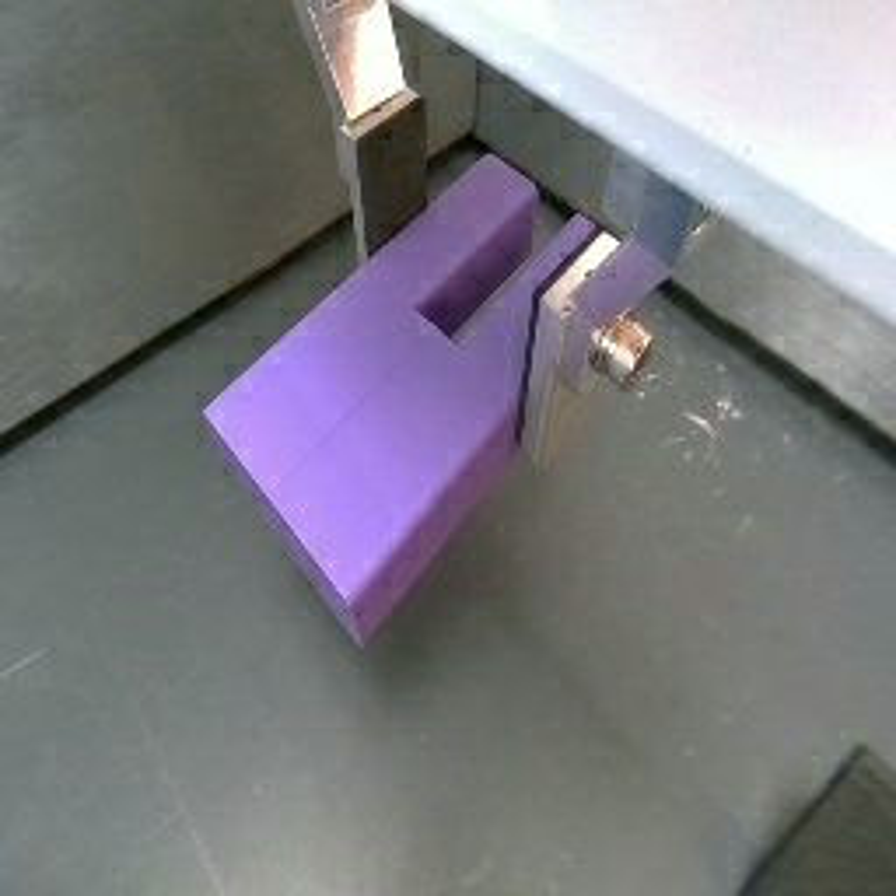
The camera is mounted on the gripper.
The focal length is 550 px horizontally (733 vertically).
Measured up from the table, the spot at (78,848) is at zero centimetres.
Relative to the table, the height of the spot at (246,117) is four centimetres.
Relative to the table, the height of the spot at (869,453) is zero centimetres.
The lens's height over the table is seventeen centimetres.
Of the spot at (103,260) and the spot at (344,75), the spot at (103,260) is lower.
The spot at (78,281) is three centimetres above the table.
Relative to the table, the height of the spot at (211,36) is seven centimetres.
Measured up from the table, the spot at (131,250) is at three centimetres.
